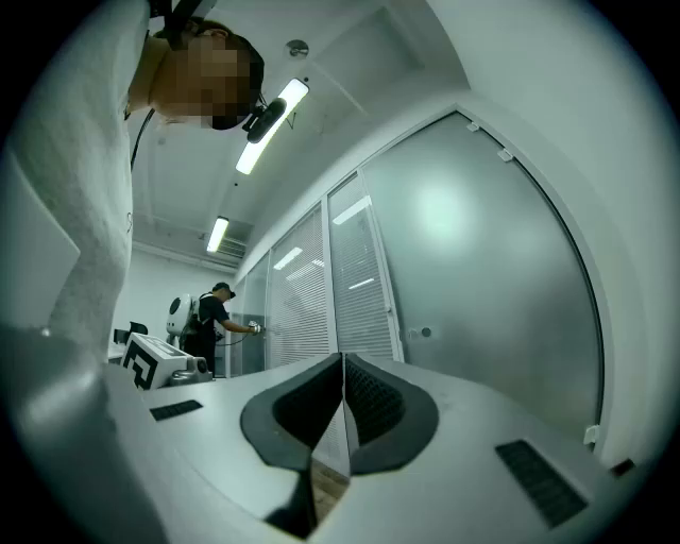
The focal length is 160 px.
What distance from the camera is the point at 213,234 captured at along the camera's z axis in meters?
2.454

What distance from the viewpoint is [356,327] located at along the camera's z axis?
90.6 centimetres

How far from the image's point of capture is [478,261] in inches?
21.23

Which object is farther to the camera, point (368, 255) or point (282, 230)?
point (282, 230)

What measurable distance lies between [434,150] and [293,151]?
2.279 meters

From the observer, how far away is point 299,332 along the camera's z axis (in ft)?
4.363

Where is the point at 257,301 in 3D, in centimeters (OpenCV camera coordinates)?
(-128.4, 44.4, 228.6)

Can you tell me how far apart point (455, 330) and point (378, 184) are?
99.1 cm

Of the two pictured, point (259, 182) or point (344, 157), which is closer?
point (344, 157)

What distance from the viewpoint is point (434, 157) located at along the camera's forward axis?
75.2 cm

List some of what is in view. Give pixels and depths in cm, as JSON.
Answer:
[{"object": "fitting", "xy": [425, 332], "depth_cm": 63.5}]

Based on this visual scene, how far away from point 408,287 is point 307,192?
1.612 m

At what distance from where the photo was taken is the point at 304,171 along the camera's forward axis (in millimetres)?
2047

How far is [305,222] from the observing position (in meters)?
1.674

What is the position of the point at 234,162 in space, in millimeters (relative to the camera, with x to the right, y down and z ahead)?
(-1758, -1820, 2041)

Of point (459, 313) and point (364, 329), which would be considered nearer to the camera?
point (459, 313)

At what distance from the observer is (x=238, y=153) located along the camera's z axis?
6.358 feet

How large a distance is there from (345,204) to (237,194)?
9.254ft
